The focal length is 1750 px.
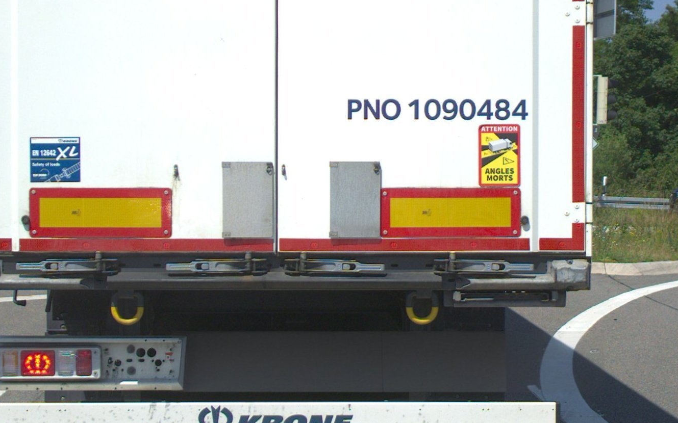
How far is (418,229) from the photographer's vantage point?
697 centimetres

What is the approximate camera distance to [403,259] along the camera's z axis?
698 centimetres

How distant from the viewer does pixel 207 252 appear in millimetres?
6961

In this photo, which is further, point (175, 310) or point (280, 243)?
point (175, 310)

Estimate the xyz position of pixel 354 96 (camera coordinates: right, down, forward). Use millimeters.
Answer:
(63, -471, 7172)

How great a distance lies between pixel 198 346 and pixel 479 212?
3.01m

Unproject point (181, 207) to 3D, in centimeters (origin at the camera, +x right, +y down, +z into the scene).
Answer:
(-63, -2, 699)

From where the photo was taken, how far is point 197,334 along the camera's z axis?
31.4 feet

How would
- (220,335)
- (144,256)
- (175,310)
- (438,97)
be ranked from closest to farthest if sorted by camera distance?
(144,256) → (438,97) → (175,310) → (220,335)

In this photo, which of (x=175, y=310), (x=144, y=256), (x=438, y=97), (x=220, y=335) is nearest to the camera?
(x=144, y=256)

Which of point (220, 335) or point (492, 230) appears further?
point (220, 335)

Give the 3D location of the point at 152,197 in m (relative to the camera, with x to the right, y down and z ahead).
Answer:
(-0.78, -0.06, 7.35)

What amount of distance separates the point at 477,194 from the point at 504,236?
29 cm

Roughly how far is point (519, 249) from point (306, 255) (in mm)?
857

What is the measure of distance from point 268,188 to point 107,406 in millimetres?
2631

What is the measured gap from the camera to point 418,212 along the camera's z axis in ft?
22.8

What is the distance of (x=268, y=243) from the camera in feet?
23.7

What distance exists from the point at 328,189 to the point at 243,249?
1.84 feet

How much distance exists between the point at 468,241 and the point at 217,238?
3.54 feet

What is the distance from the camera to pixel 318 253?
6964 millimetres

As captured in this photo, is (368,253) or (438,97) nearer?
(368,253)

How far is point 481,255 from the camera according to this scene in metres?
7.01

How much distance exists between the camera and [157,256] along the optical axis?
6.95m
